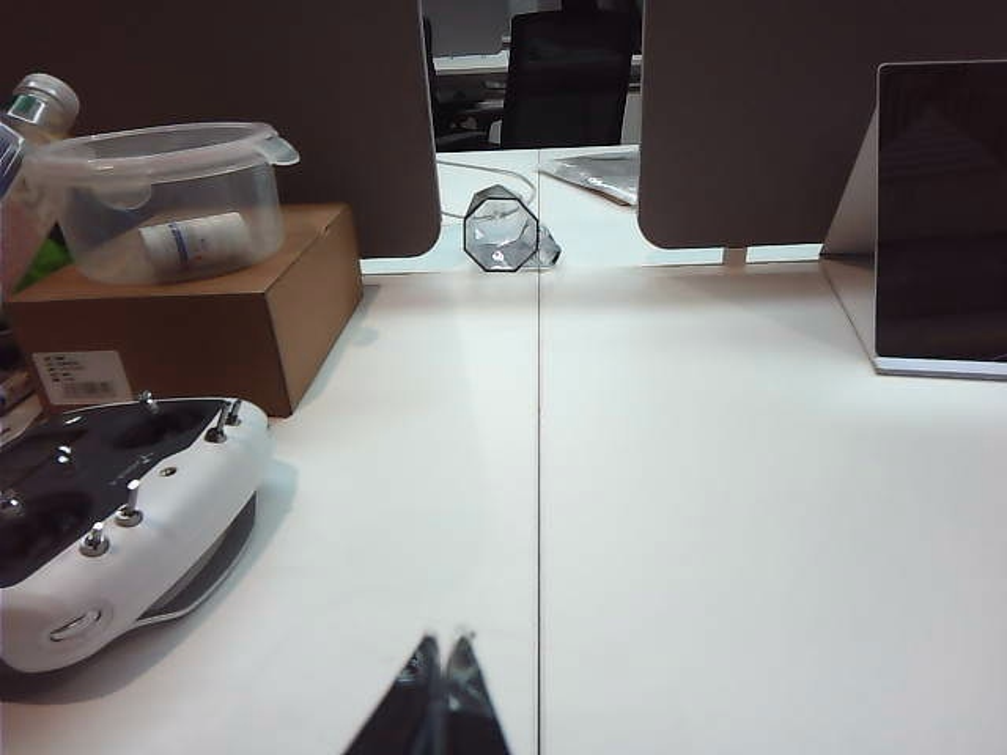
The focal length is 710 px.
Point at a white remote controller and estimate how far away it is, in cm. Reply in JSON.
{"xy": [110, 504], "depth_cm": 30.8}
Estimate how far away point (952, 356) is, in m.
0.50
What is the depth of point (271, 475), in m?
0.42
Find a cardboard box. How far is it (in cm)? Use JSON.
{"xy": [206, 307], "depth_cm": 44.7}
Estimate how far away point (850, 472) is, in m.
0.40
